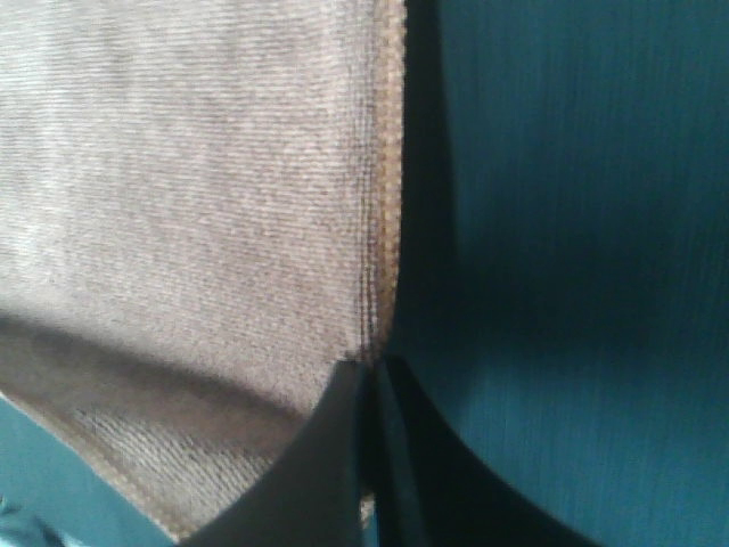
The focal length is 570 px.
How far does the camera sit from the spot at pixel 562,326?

126 mm from the camera.

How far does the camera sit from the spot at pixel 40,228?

189 mm from the camera.

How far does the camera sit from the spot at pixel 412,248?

136 mm from the camera.

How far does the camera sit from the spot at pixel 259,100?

143 mm from the camera.

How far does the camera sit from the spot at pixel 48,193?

184 mm from the camera.

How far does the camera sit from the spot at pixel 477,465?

78 mm from the camera.

